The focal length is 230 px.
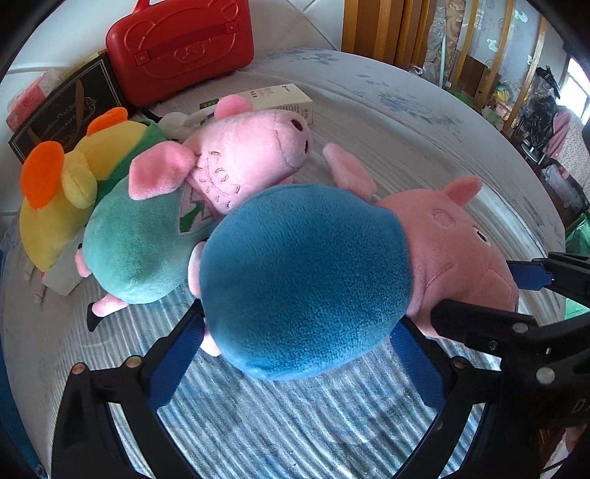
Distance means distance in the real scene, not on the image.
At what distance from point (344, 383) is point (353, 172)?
0.138 m

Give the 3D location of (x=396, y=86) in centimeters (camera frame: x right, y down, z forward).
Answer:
(22.3, -36.0, 36.1)

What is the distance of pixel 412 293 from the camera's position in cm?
9.3

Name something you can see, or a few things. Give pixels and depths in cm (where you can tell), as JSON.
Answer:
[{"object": "green pig", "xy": [140, 240], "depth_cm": 10.7}, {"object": "striped cloth", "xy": [295, 424], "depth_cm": 12.2}, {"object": "yellow toy", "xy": [55, 206]}, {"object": "red case", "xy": [177, 48]}, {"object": "black bag", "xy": [62, 118]}, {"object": "plush pig", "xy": [305, 280], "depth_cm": 7.9}]

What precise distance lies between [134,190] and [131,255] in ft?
0.123

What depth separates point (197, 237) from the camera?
0.438 feet

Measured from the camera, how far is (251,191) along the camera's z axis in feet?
0.402

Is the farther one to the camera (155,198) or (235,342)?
(155,198)

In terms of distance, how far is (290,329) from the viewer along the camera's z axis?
7.6 centimetres

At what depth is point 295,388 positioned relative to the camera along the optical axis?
0.135 metres

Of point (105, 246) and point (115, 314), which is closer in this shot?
point (105, 246)

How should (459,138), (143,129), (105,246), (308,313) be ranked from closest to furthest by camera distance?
(308,313), (105,246), (143,129), (459,138)

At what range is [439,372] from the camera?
0.199 feet

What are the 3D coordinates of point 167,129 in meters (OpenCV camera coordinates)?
(-0.141, -0.136, 0.198)

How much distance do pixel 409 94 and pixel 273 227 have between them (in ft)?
1.566

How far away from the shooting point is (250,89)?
33.2 centimetres

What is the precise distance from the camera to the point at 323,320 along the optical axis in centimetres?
7.7

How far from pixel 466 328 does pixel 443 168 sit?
24.1 cm
